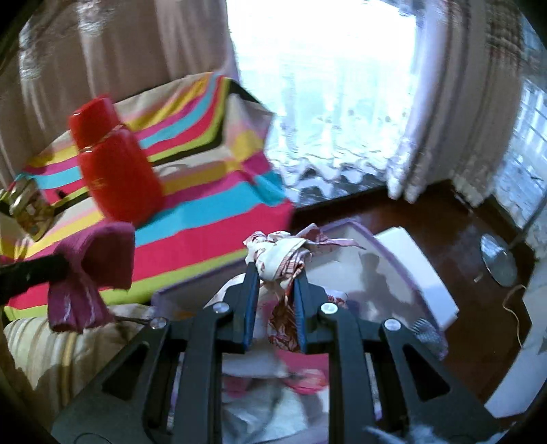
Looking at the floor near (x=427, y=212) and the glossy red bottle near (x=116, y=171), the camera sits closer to the glossy red bottle.
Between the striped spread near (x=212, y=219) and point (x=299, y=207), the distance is 76.9 cm.
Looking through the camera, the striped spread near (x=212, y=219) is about 31.8 cm away.
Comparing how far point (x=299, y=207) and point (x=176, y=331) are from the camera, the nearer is point (x=176, y=331).
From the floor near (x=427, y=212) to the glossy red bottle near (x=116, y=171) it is 142.5 cm.
